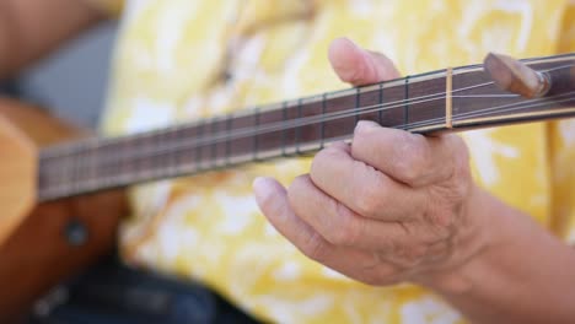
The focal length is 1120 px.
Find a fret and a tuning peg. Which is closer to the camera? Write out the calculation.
Fret: at (284, 130), depth ≈ 60.2 cm
Tuning peg: at (516, 76), depth ≈ 45.3 cm
Compare the depths: 45.3 < 60.2
Closer to the camera: tuning peg
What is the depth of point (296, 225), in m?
0.537
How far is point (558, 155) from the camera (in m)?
0.630
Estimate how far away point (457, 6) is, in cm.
64.4
